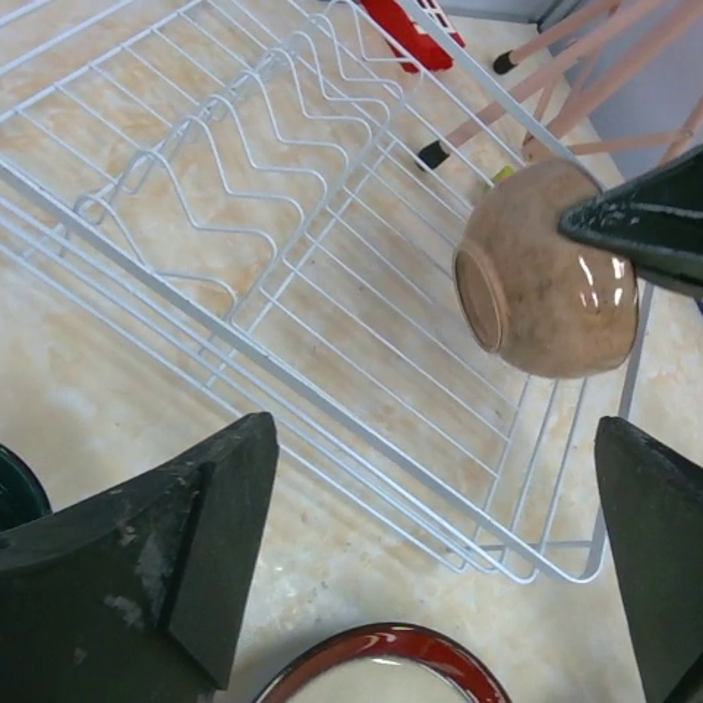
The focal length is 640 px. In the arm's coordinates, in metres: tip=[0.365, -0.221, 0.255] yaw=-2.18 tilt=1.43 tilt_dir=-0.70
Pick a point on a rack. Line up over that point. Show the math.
Rack: at (163, 145)
Spot straight below the gripper: (180, 589)
Error right in the image ≈ -0.068 m
Error up in the image ≈ 0.266 m
Image right, in the arm's axes = (cos(yaw), sin(yaw)) = (cos(-2.18), sin(-2.18)) = (-0.572, -0.820)
Image up, in the arm's axes = (-sin(yaw), cos(yaw)) = (0.820, -0.572)
Move = error right × image right + error up × image up = -0.068 × (-0.572, -0.820) + 0.266 × (0.820, -0.572) = (0.257, -0.096) m
Goal = tip + move = (0.365, -0.221) + (0.257, -0.096) = (0.622, -0.317) m
Length of the move = √(0.257² + (-0.096)²) = 0.274 m
Lined up to begin with (within 0.02 m)? 0.274 ≥ 0.02, so no
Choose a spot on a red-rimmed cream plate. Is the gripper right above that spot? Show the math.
Red-rimmed cream plate: at (387, 662)
Spot straight below the gripper: (180, 589)
Error right in the image ≈ 0.109 m
Error up in the image ≈ -0.030 m
Image right, in the arm's axes = (cos(yaw), sin(yaw)) = (cos(-2.18), sin(-2.18)) = (-0.572, -0.820)
Image up, in the arm's axes = (-sin(yaw), cos(yaw)) = (0.820, -0.572)
Move = error right × image right + error up × image up = 0.109 × (-0.572, -0.820) + (-0.030) × (0.820, -0.572) = (-0.087, -0.072) m
Goal = tip + move = (0.365, -0.221) + (-0.087, -0.072) = (0.278, -0.293) m
Length of the move = √((-0.087)² + (-0.072)²) = 0.113 m
Lined up (within 0.02 m)? 0.113 ≥ 0.02, so no
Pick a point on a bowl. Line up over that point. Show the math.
Bowl: at (542, 286)
Spot straight below the gripper: (180, 589)
Error right in the image ≈ 0.113 m
Error up in the image ≈ 0.132 m
Image right, in the arm's axes = (cos(yaw), sin(yaw)) = (cos(-2.18), sin(-2.18)) = (-0.572, -0.820)
Image up, in the arm's axes = (-sin(yaw), cos(yaw)) = (0.820, -0.572)
Move = error right × image right + error up × image up = 0.113 × (-0.572, -0.820) + 0.132 × (0.820, -0.572) = (0.044, -0.168) m
Goal = tip + move = (0.365, -0.221) + (0.044, -0.168) = (0.409, -0.389) m
Length of the move = √(0.044² + (-0.168)²) = 0.174 m
Lined up to begin with (within 0.02 m)? 0.174 ≥ 0.02, so no
